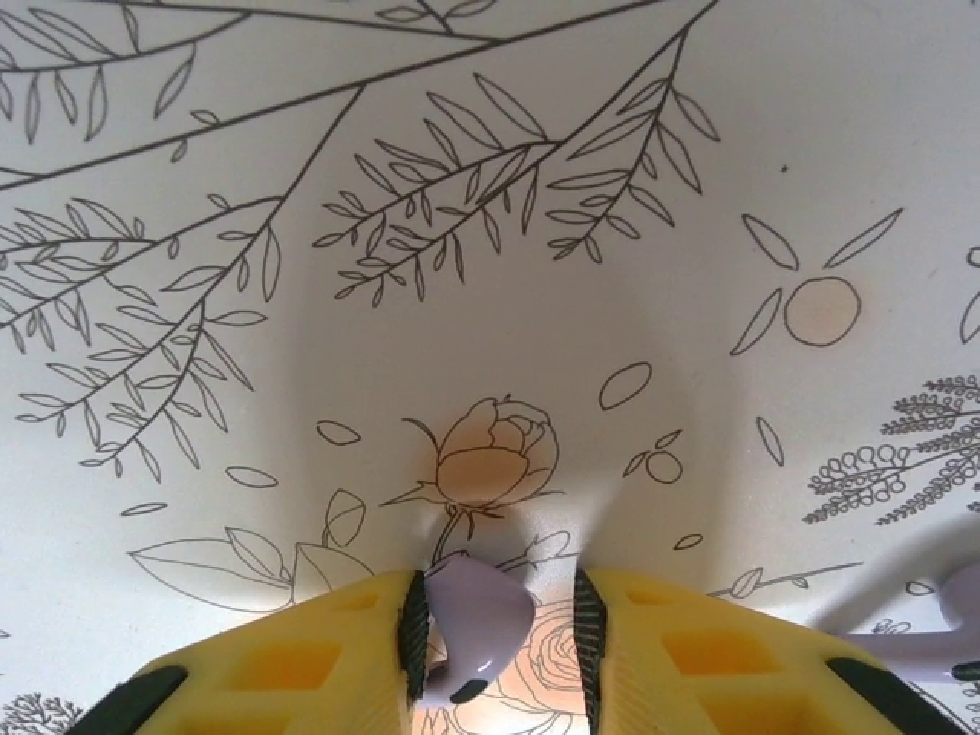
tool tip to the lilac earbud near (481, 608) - 0.007 meters
